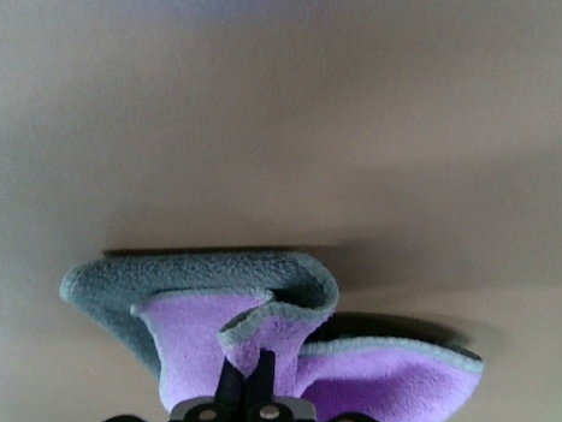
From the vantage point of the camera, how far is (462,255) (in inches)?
5.93

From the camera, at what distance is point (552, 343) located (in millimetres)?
174

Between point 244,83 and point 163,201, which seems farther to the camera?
point 163,201

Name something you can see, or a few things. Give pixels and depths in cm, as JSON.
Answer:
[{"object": "cloth", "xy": [268, 328], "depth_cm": 14.8}]

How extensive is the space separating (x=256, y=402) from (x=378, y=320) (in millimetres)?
73

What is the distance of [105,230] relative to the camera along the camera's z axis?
0.172 metres

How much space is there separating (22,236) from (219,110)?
0.109 meters

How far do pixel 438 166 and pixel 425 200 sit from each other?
13 millimetres

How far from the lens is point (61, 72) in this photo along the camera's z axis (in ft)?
0.417

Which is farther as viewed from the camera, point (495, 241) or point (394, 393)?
point (394, 393)

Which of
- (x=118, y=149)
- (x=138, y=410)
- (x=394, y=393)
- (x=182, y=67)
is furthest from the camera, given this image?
(x=138, y=410)

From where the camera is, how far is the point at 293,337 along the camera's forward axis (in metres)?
0.155

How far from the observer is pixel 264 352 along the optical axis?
0.499 feet

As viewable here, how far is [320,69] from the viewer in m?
0.114

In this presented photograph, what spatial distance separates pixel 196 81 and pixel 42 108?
2.00 inches

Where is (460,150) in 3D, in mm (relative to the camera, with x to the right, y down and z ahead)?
(48, -16, 123)

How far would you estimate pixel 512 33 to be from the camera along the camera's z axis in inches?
3.95

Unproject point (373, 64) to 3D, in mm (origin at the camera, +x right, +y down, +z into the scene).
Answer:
(22, -35, 111)
